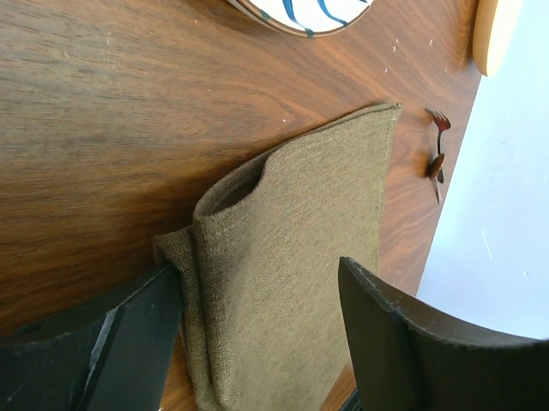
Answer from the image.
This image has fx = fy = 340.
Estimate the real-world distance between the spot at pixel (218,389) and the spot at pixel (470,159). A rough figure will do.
68 cm.

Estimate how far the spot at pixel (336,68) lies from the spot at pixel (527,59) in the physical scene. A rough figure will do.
60 cm.

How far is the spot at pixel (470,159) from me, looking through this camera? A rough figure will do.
67 cm.

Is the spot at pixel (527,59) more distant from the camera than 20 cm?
Yes.

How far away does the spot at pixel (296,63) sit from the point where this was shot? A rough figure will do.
18 cm.

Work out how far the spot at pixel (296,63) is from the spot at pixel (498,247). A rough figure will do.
67 cm.

